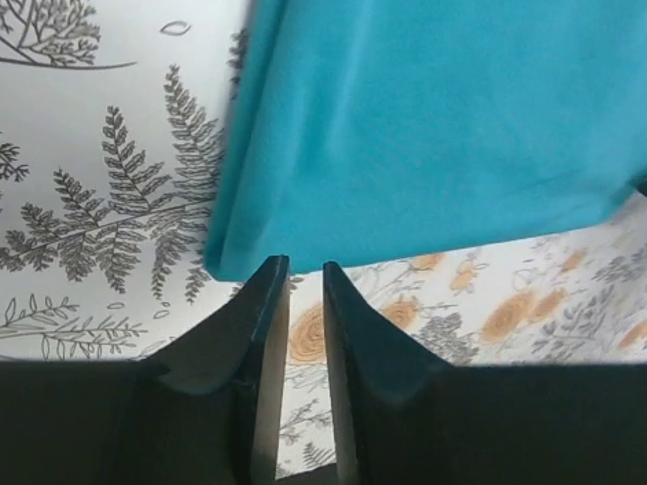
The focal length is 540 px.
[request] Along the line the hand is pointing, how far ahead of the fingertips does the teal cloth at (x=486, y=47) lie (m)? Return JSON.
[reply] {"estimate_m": 0.070}
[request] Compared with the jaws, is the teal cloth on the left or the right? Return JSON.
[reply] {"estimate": "right"}
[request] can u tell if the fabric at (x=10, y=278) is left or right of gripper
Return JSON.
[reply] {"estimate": "left"}
